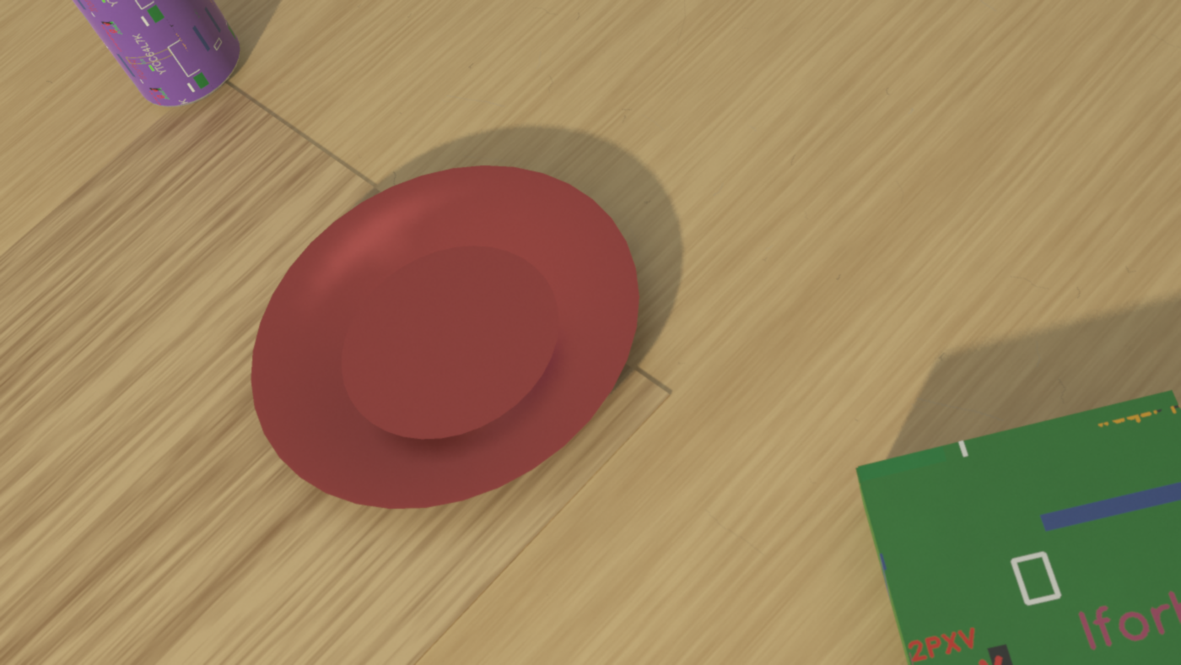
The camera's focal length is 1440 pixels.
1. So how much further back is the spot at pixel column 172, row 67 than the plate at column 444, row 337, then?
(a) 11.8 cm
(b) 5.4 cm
a
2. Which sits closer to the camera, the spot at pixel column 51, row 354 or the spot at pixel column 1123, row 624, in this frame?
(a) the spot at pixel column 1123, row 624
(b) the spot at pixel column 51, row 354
a
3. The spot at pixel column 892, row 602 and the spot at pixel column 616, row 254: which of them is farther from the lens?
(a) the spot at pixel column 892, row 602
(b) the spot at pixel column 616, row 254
b
